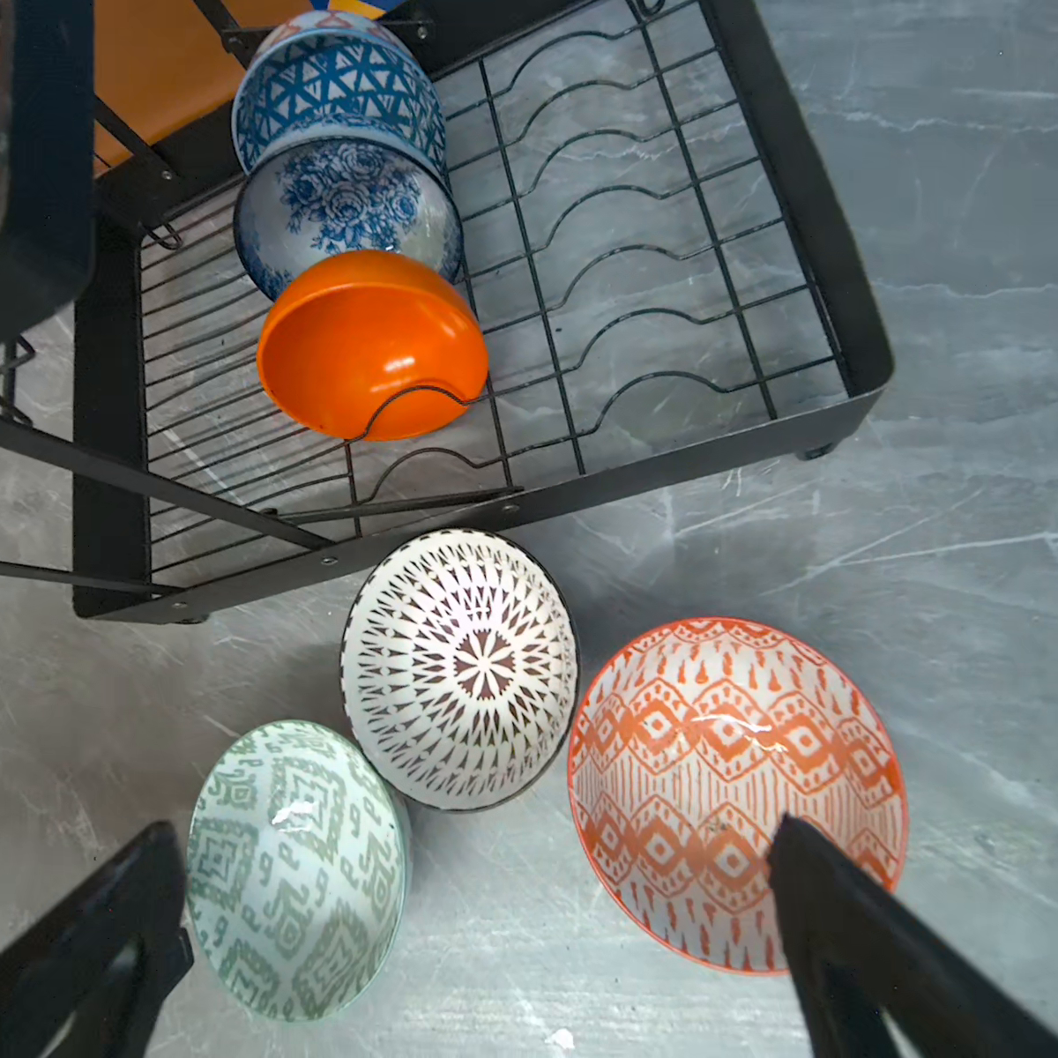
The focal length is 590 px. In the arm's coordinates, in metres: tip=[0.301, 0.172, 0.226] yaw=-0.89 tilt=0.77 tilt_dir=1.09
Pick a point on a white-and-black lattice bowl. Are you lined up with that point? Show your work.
White-and-black lattice bowl: at (461, 668)
Where the gripper would land if lowered straight down: (615, 727)
Gap right in the picture ~ -0.079 m
Gap up in the picture ~ 0.023 m
Picture right, in the arm's axes = (cos(yaw), sin(yaw)) = (cos(-0.89), sin(-0.89)) = (0.629, -0.777)
Picture up, in the arm's axes = (-sin(yaw), cos(yaw)) = (0.777, 0.629)
Move = gap right * picture right + gap up * picture up = -0.079 * (0.629, -0.777) + 0.023 * (0.777, 0.629) = (-0.032, 0.076) m
New position = tip + move = (0.301, 0.172) + (-0.032, 0.076) = (0.269, 0.248) m
Length of the move = sqrt((-0.032)**2 + 0.076**2) = 0.082 m
Lined up (within 0.02 m)? 0.082 >= 0.02, so no
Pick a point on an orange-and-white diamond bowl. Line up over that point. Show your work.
Orange-and-white diamond bowl: at (730, 787)
Where the gripper would land if lowered straight down: (615, 727)
Gap right in the picture ~ 0.046 m
Gap up in the picture ~ -0.024 m
Picture right, in the arm's axes = (cos(yaw), sin(yaw)) = (cos(-0.89), sin(-0.89)) = (0.629, -0.777)
Picture up, in the arm's axes = (-sin(yaw), cos(yaw)) = (0.777, 0.629)
Move = gap right * picture right + gap up * picture up = 0.046 * (0.629, -0.777) + (-0.024) * (0.777, 0.629) = (0.010, -0.051) m
New position = tip + move = (0.301, 0.172) + (0.010, -0.051) = (0.311, 0.121) m
Length of the move = sqrt(0.010**2 + (-0.051)**2) = 0.052 m
Lined up before moving (within 0.02 m)? 0.052 >= 0.02, so no
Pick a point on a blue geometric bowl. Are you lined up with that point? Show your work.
Blue geometric bowl: at (335, 91)
Where the gripper would land if lowered straight down: (615, 727)
Gap right in the picture ~ -0.107 m
Gap up in the picture ~ 0.279 m
Picture right, in the arm's axes = (cos(yaw), sin(yaw)) = (cos(-0.89), sin(-0.89)) = (0.629, -0.777)
Picture up, in the arm's axes = (-sin(yaw), cos(yaw)) = (0.777, 0.629)
Move = gap right * picture right + gap up * picture up = -0.107 * (0.629, -0.777) + 0.279 * (0.777, 0.629) = (0.149, 0.259) m
New position = tip + move = (0.301, 0.172) + (0.149, 0.259) = (0.450, 0.431) m
Length of the move = sqrt(0.149**2 + 0.259**2) = 0.299 m
Lined up (within 0.02 m)? 0.299 >= 0.02, so no
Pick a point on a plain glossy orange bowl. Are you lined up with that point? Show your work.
Plain glossy orange bowl: at (373, 338)
Where the gripper would land if lowered straight down: (615, 727)
Gap right in the picture ~ -0.111 m
Gap up in the picture ~ 0.181 m
Picture right, in the arm's axes = (cos(yaw), sin(yaw)) = (cos(-0.89), sin(-0.89)) = (0.629, -0.777)
Picture up, in the arm's axes = (-sin(yaw), cos(yaw)) = (0.777, 0.629)
Move = gap right * picture right + gap up * picture up = -0.111 * (0.629, -0.777) + 0.181 * (0.777, 0.629) = (0.071, 0.200) m
New position = tip + move = (0.301, 0.172) + (0.071, 0.200) = (0.372, 0.372) m
Length of the move = sqrt(0.071**2 + 0.200**2) = 0.212 m
Lined up (within 0.02 m)? 0.212 >= 0.02, so no
